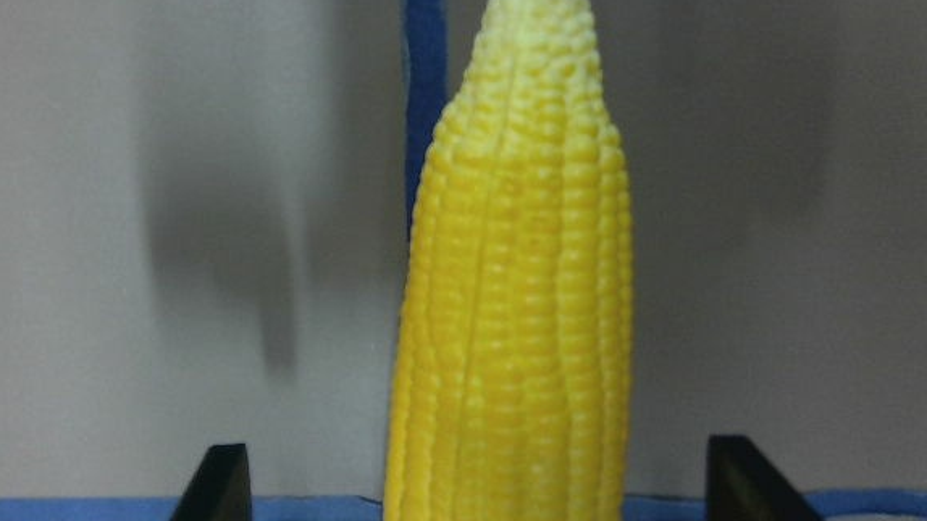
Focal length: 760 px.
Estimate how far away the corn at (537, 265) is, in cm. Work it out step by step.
True size: about 4.4 cm
Endpoints: (411, 257), (630, 272)
Size in the image = sqrt((630 - 411)^2 + (272 - 257)^2) = 220 px
Depth = focal length * true size / size in the image = 760 * 4.4 / 220 = 15.2 cm
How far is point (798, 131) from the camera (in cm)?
18.2
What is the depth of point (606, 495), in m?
0.15
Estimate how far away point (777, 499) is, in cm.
11.7
